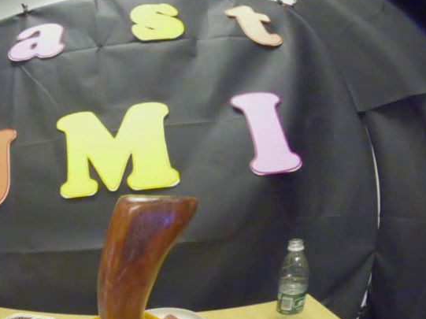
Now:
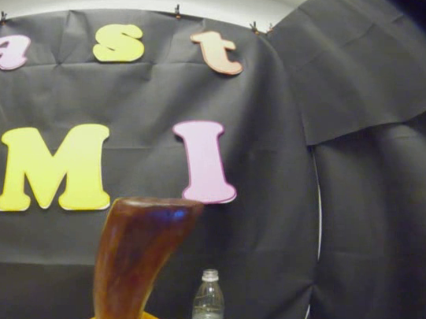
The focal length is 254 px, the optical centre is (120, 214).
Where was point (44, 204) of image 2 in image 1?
[112, 186]
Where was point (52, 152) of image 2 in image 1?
[113, 134]
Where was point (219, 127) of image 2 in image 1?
[274, 97]
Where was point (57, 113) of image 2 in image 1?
[110, 94]
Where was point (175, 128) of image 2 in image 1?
[232, 101]
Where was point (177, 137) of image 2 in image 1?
[236, 109]
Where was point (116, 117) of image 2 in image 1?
[172, 94]
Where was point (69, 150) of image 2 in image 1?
[130, 130]
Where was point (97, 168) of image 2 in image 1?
[162, 146]
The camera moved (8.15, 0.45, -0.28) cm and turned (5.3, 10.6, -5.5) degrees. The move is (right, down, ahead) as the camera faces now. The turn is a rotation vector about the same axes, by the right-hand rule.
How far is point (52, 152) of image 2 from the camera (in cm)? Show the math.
Match in image 1: (113, 134)
Lens distortion: too large to triangulate
Estimated depth ≈ 77.0 cm
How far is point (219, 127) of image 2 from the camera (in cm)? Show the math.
Match in image 1: (274, 97)
Lens distortion: too large to triangulate
Estimated depth ≈ 76.6 cm
